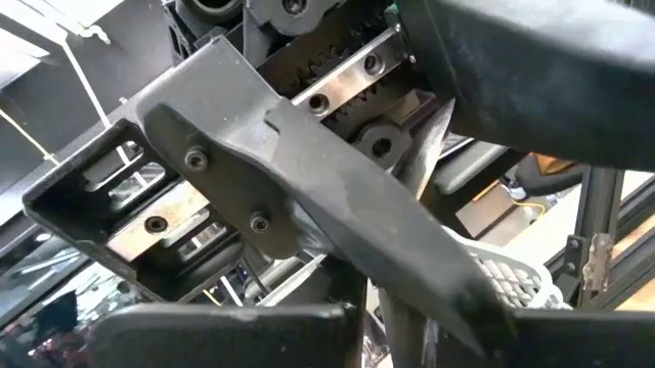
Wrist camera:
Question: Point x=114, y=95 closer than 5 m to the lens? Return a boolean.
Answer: True

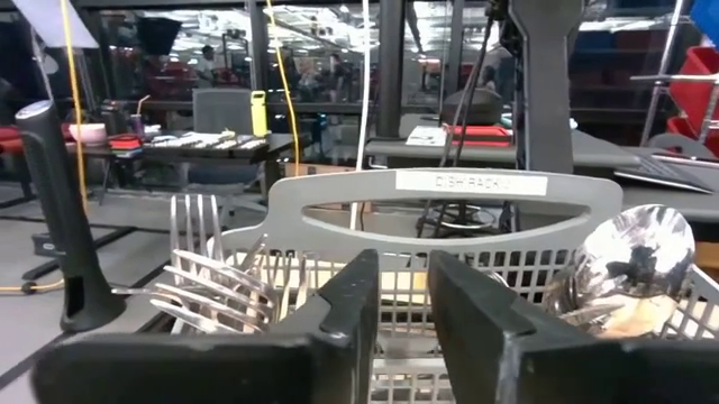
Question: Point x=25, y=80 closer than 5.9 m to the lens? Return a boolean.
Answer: True

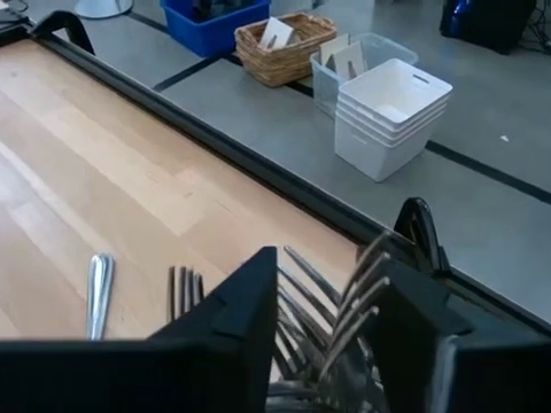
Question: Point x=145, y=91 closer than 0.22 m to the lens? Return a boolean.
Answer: False

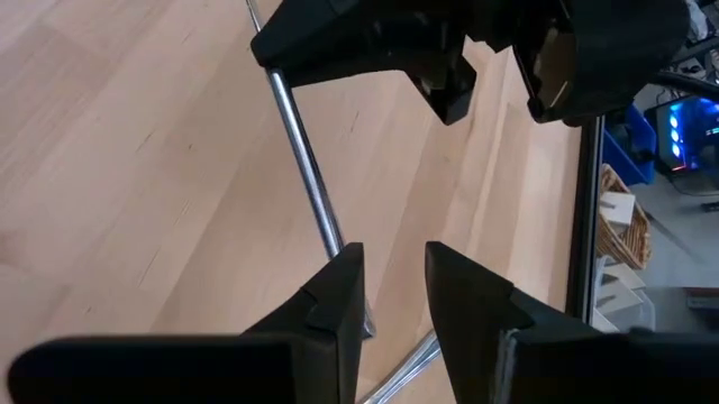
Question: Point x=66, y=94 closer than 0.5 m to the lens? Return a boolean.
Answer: True

